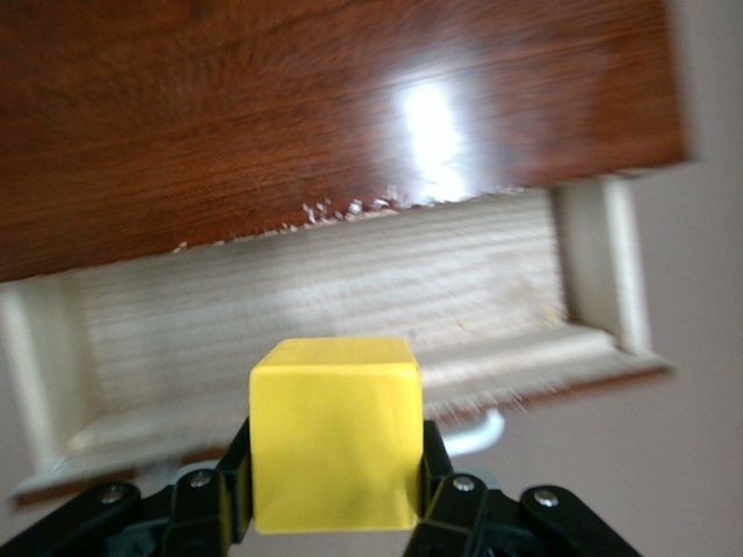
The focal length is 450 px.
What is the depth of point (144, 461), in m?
0.212
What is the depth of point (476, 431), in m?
0.263
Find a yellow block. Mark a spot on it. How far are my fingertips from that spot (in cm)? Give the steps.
Where the fingertips would meet: at (344, 443), depth ≈ 16.4 cm
Yellow block: at (337, 403), depth ≈ 13.5 cm
Forward = object depth − fingertip depth = 13.5 − 16.4 = -2.9 cm
Right of the fingertips ≈ 0.0 cm
Down from the fingertips ≈ -2.3 cm
Straight-line distance = √(forward² + right² + down²) = √((-2.9)² + 0.0² + (-2.3)²) = 3.7 cm
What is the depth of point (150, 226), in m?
0.191
